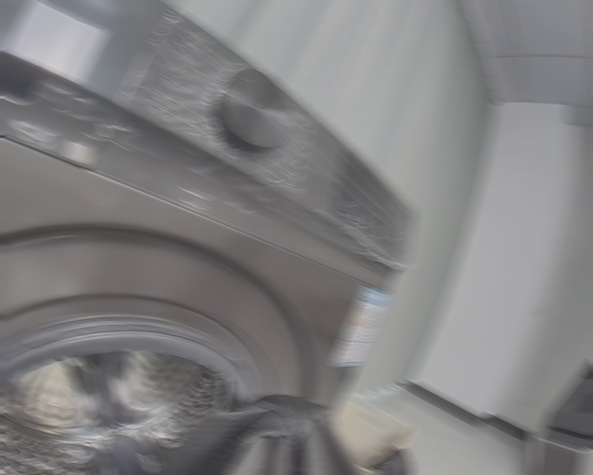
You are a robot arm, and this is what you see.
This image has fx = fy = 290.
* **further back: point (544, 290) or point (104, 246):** Point (544, 290).
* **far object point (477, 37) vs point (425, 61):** Point (477, 37).
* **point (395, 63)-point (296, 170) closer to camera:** Point (296, 170).
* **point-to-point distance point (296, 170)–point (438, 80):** 5.8 ft.
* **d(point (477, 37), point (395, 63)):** 4.9 ft.
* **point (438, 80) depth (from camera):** 5.0 ft.
